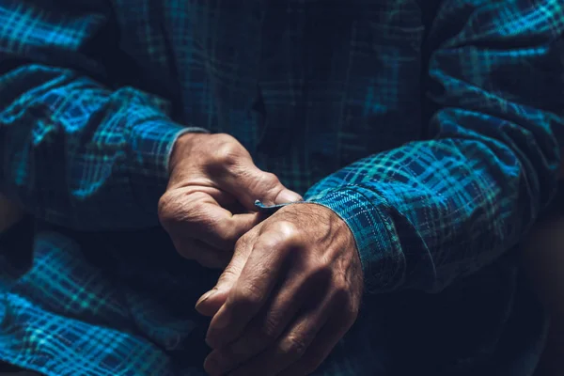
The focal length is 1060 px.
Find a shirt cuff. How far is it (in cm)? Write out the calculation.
Position in the image: (366, 231)
Edge pixels: (342, 187), (387, 289)
Size in pixels = √((387 - 342)² + (289 - 187)²) = 111 px
True size ≈ 8.0 cm
Depth = focal length × true size / size in pixels = 1060 × 8.0 / 111 = 76.4 cm
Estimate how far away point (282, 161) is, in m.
0.926
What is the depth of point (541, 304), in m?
0.952
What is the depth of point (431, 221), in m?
0.794
